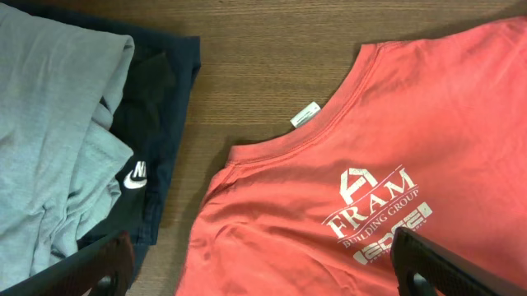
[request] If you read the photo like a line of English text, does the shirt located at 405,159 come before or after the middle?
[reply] After.
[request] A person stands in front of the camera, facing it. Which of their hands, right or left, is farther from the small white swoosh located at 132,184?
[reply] Left.
